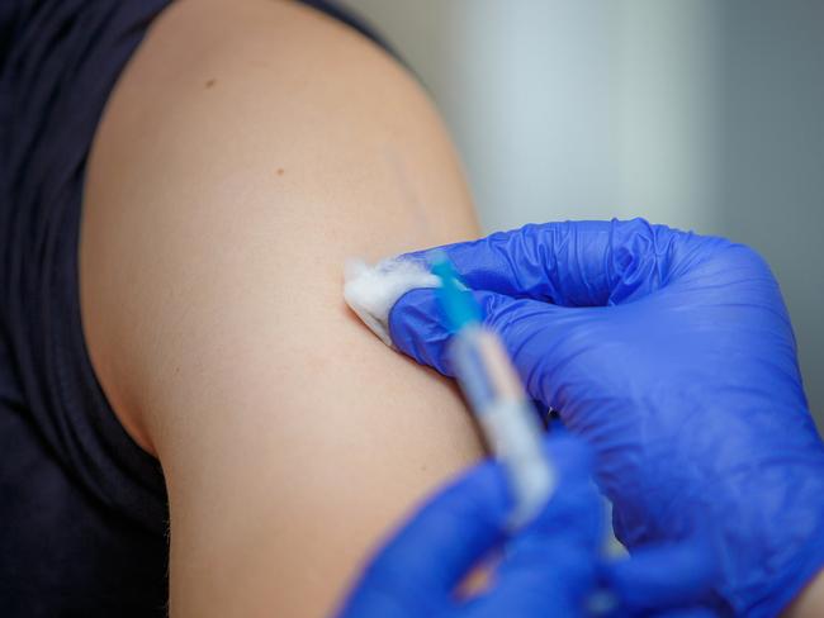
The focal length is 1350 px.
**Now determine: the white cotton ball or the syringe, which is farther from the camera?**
white cotton ball

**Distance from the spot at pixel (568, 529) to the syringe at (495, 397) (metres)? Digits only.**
0.035

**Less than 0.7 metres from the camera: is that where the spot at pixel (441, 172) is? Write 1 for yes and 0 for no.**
1

